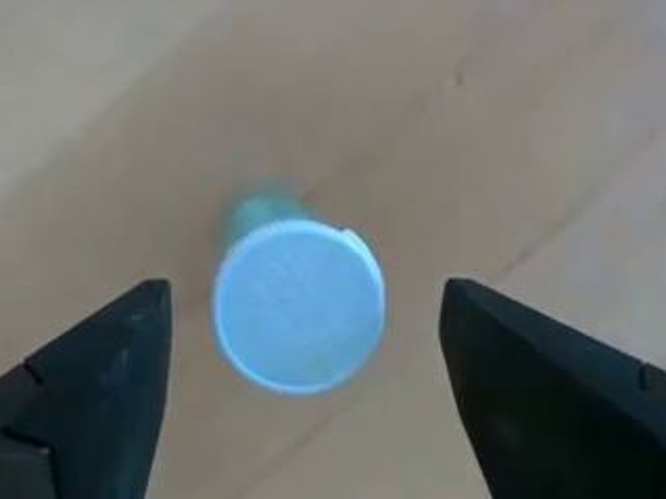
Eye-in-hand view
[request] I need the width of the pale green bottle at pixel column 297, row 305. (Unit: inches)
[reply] The pale green bottle at pixel column 297, row 305: about 1.0 inches.
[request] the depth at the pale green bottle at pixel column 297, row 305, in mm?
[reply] Its depth is about 103 millimeters.
